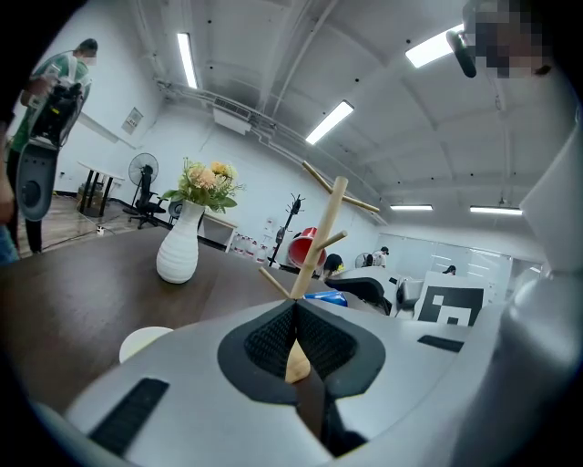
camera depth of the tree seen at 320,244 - 0.7 ft
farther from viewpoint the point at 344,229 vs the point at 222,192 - the point at 344,229
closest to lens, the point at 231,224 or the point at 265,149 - the point at 231,224
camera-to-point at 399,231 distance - 13.6 ft
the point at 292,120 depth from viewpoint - 9.1 ft
